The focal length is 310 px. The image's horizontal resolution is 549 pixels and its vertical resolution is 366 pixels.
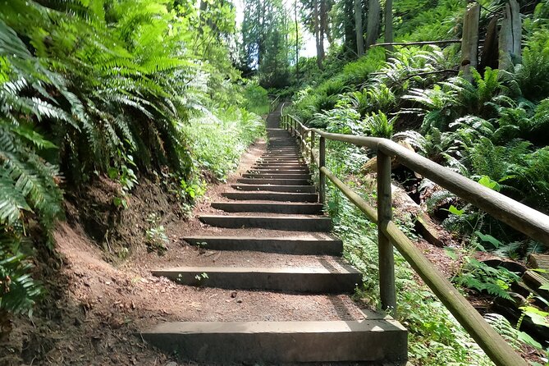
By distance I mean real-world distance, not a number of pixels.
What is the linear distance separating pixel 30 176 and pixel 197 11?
262 inches

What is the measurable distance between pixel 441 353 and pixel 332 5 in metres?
28.4

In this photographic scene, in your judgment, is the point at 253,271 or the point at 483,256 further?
the point at 483,256

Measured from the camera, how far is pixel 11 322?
4.26 feet

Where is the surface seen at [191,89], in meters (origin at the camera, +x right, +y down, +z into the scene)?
(-0.80, -0.91, 3.03)

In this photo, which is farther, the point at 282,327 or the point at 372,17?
the point at 372,17

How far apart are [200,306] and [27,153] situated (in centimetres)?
133

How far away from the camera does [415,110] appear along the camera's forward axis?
22.2 feet

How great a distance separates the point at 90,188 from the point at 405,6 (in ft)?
61.1

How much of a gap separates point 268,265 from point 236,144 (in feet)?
17.0

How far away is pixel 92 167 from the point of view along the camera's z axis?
222cm

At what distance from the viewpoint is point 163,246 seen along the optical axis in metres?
2.69

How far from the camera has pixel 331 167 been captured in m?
4.70

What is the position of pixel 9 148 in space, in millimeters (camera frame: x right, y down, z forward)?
(-1104, -145, 1299)

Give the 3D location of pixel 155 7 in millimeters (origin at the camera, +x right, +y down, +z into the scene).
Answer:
(-944, -1390, 2475)

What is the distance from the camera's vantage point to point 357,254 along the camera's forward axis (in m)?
2.74

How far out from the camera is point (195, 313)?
2002 millimetres

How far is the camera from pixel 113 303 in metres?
1.80

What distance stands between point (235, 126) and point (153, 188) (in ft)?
19.5

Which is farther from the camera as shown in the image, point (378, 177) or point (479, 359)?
point (378, 177)

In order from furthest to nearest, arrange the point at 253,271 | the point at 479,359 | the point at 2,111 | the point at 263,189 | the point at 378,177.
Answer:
the point at 263,189 → the point at 253,271 → the point at 378,177 → the point at 479,359 → the point at 2,111

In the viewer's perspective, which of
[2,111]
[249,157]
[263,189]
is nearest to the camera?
[2,111]

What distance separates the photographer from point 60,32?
5.39ft
